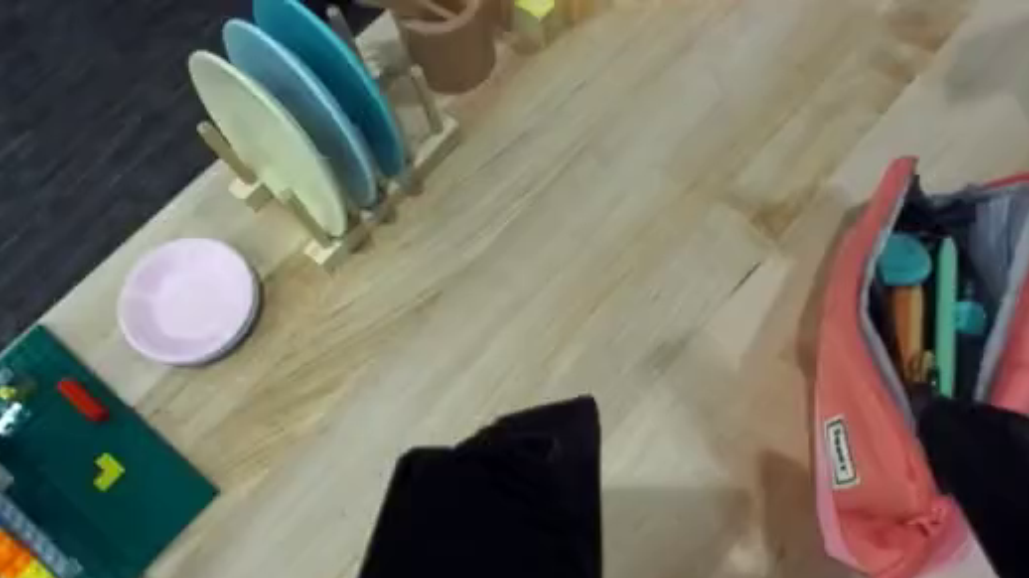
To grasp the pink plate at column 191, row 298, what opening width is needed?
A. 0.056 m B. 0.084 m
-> B. 0.084 m
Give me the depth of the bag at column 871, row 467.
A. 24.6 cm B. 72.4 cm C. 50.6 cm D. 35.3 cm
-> D. 35.3 cm
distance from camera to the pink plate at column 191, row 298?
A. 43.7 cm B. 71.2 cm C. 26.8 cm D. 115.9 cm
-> A. 43.7 cm
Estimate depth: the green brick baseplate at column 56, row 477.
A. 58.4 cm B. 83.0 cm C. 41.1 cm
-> C. 41.1 cm
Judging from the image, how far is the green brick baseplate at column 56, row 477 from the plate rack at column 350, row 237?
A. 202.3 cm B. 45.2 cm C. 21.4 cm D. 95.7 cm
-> C. 21.4 cm
